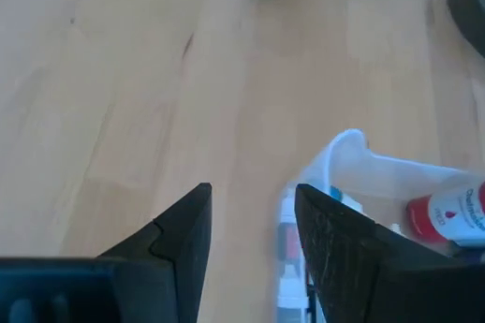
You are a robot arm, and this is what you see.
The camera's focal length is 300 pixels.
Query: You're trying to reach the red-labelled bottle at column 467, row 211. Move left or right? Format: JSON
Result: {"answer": "right"}
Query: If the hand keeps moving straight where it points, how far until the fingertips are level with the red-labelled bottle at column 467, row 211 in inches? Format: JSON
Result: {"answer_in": 2.8}
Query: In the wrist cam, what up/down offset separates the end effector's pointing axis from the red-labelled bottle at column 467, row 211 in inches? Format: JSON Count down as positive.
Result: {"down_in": 1.8}
